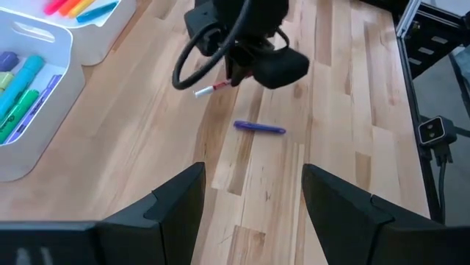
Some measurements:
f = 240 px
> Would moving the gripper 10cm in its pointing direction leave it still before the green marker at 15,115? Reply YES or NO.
YES
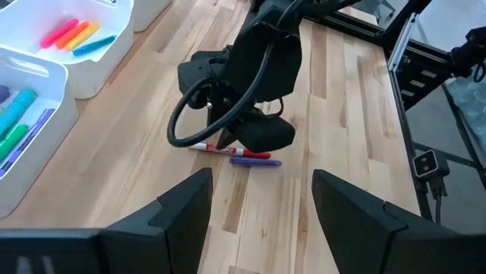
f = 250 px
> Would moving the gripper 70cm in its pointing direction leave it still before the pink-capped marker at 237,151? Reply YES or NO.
NO
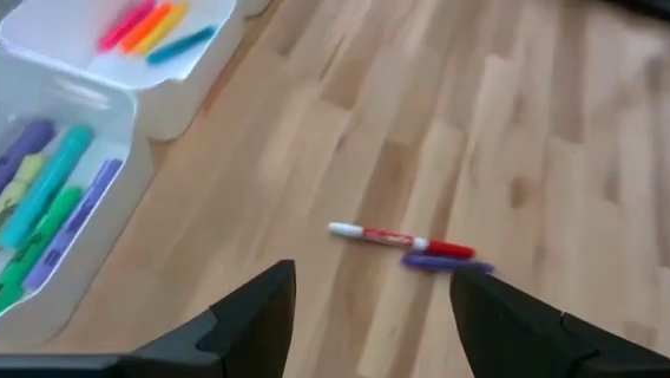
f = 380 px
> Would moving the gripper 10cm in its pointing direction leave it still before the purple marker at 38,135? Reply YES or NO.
YES
